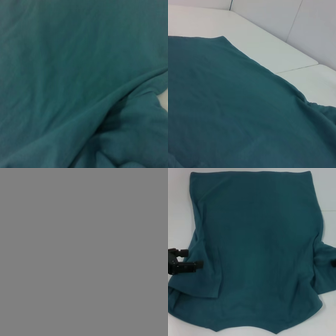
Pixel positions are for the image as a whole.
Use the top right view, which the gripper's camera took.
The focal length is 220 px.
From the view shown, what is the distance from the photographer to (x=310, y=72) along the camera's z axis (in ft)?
2.620

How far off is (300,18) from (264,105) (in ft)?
1.923

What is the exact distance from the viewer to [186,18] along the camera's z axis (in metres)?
0.878

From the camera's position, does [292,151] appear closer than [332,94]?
Yes

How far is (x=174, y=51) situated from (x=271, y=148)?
0.382m

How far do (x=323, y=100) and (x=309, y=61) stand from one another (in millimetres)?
306

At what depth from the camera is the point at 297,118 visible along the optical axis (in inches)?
19.80

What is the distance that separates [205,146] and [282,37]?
0.781 meters

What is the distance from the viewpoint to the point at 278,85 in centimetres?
61.7

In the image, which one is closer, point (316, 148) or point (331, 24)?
point (316, 148)

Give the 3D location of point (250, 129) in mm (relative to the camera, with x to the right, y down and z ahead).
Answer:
(-2, 86, 426)

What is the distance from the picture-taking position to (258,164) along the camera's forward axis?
36.0cm

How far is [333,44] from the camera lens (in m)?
0.890

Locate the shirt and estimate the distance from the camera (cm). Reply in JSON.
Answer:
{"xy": [222, 105], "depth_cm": 46.7}

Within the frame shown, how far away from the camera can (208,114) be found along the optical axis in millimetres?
428

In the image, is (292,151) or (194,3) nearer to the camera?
(292,151)

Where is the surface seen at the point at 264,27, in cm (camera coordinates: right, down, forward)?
(6.4, -27.6, 109.5)

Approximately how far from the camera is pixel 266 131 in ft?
1.419
